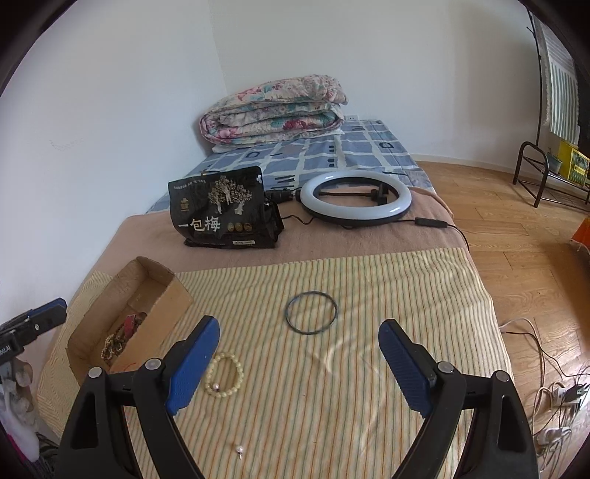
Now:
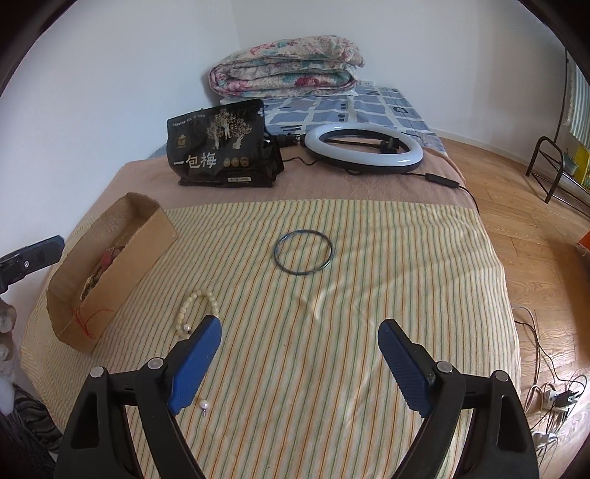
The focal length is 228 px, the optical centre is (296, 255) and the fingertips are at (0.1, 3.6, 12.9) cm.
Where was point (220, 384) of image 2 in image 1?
[251, 431]
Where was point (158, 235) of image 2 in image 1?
[175, 302]
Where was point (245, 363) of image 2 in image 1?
[272, 413]
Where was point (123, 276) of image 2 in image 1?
[146, 340]
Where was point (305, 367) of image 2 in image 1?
[323, 411]
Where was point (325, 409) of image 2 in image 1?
[343, 442]
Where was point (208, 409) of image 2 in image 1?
[243, 452]
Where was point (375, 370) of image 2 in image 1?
[381, 407]
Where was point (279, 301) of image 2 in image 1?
[295, 359]
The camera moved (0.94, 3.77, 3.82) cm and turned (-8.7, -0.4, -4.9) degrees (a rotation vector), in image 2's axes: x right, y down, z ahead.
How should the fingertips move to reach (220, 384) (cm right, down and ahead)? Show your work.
Same point in image 1: (251, 431)
Lens distortion: too large to triangulate
Depth by eye ≈ 18.7 cm
Right of the camera ≈ -7.4 cm
Down from the camera ≈ 12.5 cm
Offset = (right, down, depth) - fingertips = (-7.4, 12.5, 18.7) - (0.1, 3.6, 12.9) = (-7.5, 8.9, 5.8) cm
Between the fingers? no
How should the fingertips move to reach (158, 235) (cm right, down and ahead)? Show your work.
Same point in image 1: (175, 302)
Lens distortion: too large to triangulate
Depth by eye ≈ 28.6 cm
Right of the camera ≈ -20.1 cm
Down from the camera ≈ -3.0 cm
Offset = (right, down, depth) - fingertips = (-20.1, -3.0, 28.6) - (0.1, 3.6, 12.9) = (-20.2, -6.6, 15.7) cm
Between the fingers? no
